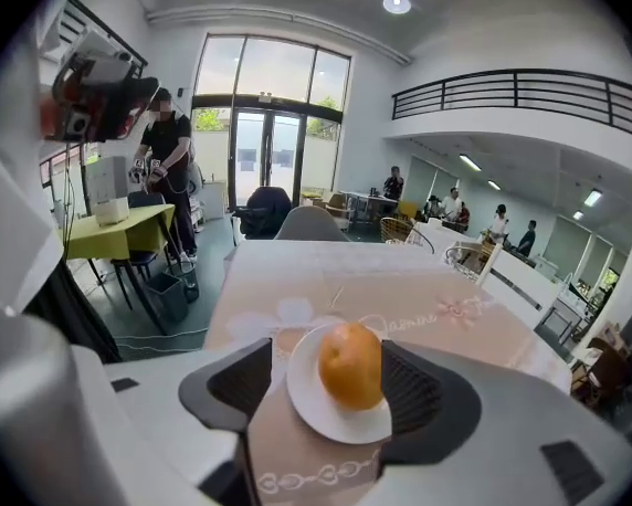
Seen from the camera, the spot at pixel (275,160) lies at a depth of 3.68 metres.
When the food seen at (350,362) and the spot at pixel (238,183) are compared by camera distance, the farther is the spot at pixel (238,183).
The food seen at (350,362) lies at a distance from the spot at pixel (238,183) of about 4.37 metres.
A straight line from the spot at pixel (415,248) to the spot at pixel (475,224) would be 6.37 metres long.
